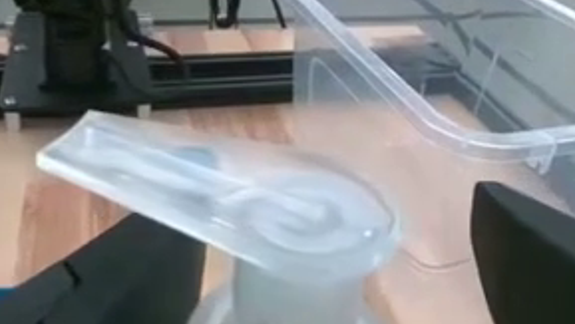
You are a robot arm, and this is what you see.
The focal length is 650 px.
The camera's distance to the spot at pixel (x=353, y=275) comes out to 0.07 meters.
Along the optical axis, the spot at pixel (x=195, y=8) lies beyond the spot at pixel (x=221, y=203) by 2.81 meters.
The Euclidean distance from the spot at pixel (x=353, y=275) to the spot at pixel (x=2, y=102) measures 0.49 meters.
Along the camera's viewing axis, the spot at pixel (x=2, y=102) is 0.50 meters out.
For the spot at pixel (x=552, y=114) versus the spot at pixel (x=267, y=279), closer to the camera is the spot at pixel (x=267, y=279).
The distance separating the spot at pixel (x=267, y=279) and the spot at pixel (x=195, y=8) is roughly 2.93 meters.
